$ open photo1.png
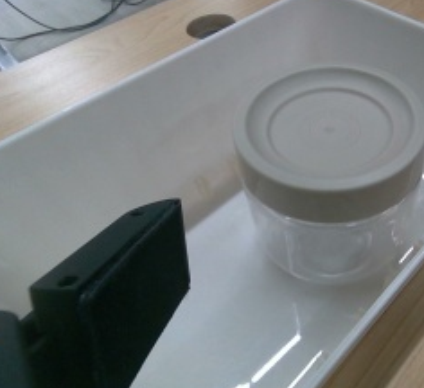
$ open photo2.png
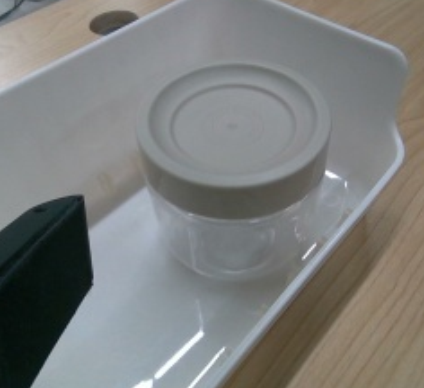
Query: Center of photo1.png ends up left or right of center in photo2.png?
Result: left
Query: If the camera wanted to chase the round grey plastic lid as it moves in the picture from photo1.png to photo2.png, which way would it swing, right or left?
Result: left
